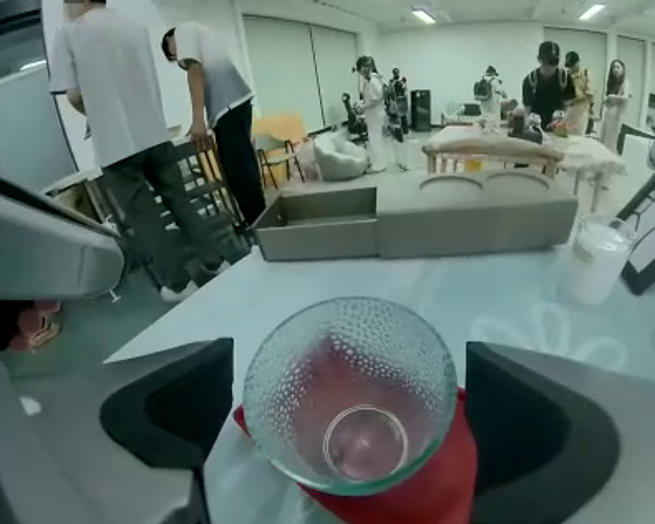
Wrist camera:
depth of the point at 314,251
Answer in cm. Looks like 30.2cm.
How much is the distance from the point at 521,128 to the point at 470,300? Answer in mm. I get 1745mm.
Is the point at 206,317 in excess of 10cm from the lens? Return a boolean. true
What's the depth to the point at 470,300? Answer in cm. 21.8cm, roughly.
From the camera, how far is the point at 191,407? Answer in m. The depth is 0.061m.
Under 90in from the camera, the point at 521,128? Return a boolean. true
